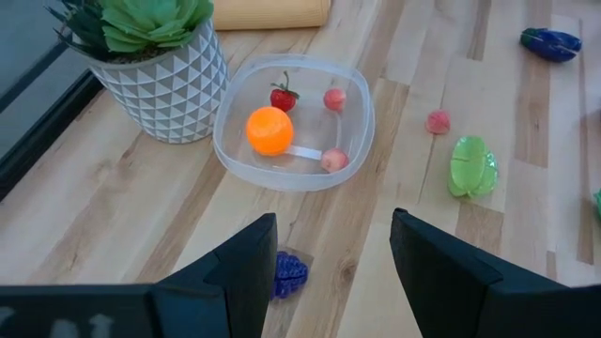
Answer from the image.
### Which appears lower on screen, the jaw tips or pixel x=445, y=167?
The jaw tips

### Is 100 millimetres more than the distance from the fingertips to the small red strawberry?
no

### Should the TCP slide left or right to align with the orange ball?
Left!

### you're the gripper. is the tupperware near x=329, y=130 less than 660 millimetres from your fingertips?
yes

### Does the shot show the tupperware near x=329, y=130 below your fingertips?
No

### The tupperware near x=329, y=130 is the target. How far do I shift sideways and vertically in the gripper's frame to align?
21 millimetres right / 26 millimetres down

